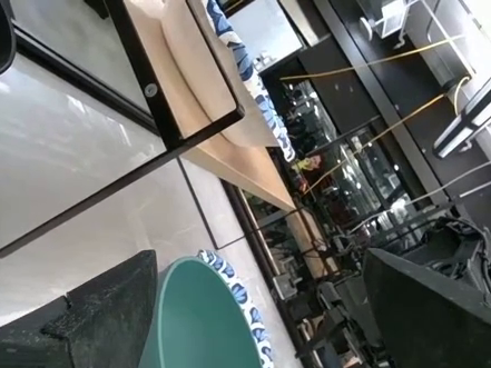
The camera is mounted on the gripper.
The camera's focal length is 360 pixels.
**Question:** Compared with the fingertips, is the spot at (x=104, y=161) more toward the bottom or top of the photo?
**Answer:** The spot at (x=104, y=161) is closer to the top edge than the fingertips.

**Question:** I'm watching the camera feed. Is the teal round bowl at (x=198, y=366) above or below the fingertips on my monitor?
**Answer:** In the picture, the teal round bowl at (x=198, y=366) is below the fingertips.

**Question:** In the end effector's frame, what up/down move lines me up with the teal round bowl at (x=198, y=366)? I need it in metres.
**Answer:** The gripper should go 0.16 metres down.

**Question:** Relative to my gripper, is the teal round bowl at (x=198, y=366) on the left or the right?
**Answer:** Should be left.

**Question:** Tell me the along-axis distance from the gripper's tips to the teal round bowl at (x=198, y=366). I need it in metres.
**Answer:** It's 0.13 metres.

